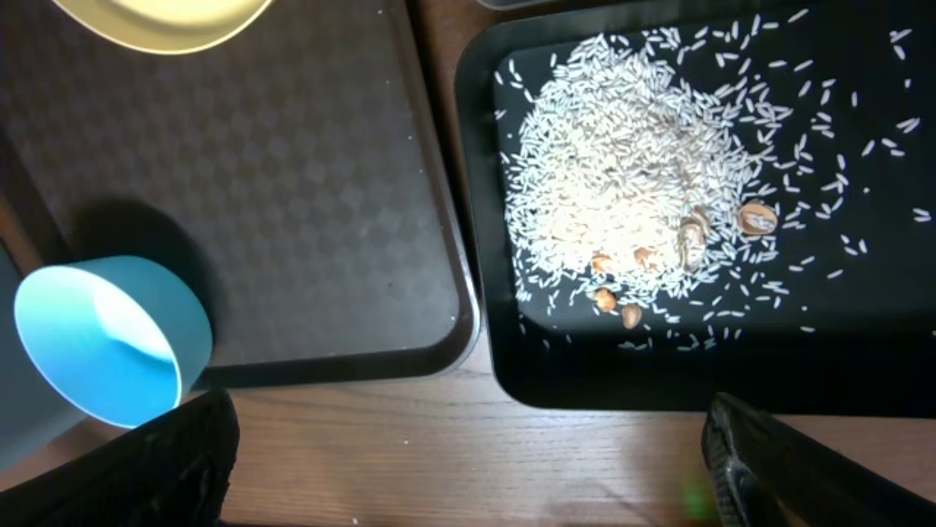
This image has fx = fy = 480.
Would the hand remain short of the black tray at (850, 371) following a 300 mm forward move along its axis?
No.
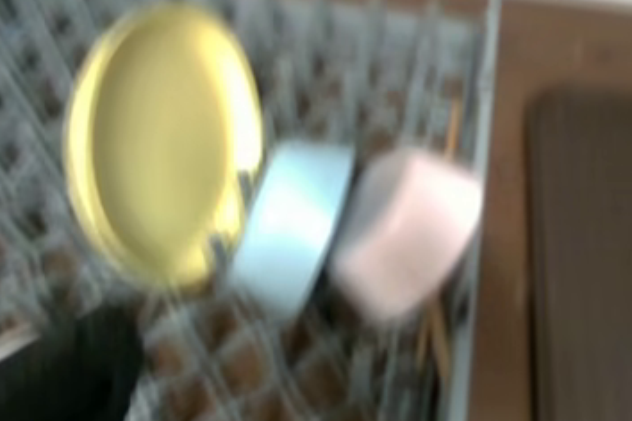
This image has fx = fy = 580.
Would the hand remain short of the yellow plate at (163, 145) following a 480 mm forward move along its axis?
No.
